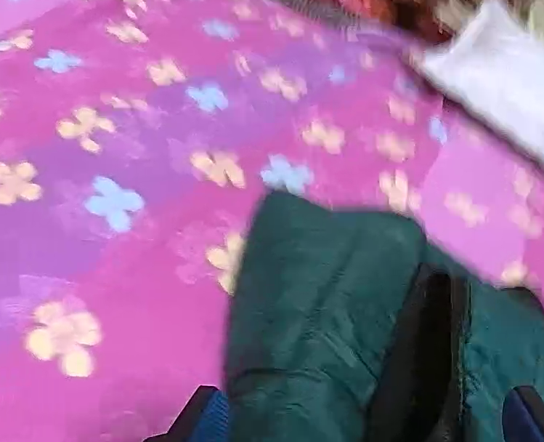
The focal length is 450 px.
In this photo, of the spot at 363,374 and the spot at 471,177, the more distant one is the spot at 471,177.
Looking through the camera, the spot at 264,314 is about 7.3 inches away.
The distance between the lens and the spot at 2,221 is 9.1 inches.
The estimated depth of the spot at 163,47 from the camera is 16.4 inches.
